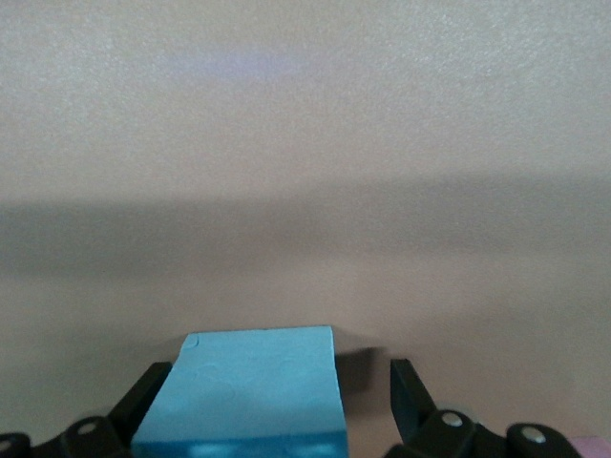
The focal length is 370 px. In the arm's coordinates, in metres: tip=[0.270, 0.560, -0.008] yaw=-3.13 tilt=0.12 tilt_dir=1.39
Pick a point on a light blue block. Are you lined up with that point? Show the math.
Light blue block: pixel (244, 393)
Where the gripper would land: (283, 364)
Offset right in the image ~ -0.009 m
Offset up in the image ~ 0.018 m (measured parallel to the ground, though from here the point appears below the landing spot)
Image right, in the arm's axes = (cos(yaw), sin(yaw)) = (cos(-3.13), sin(-3.13)) = (-1.000, -0.012)
Image up, in the arm's axes = (-sin(yaw), cos(yaw)) = (0.012, -1.000)
Move = offset right * image right + offset up * image up = -0.009 * (-1.000, -0.012) + 0.018 * (0.012, -1.000) = (0.009, -0.018) m
Goal = tip + move = (0.270, 0.560) + (0.009, -0.018) = (0.279, 0.542) m
Distance to move = sqrt(0.009**2 + (-0.018)**2) = 0.02012 m
Lined up (within 0.02 m)? 0.02012 >= 0.02, so no
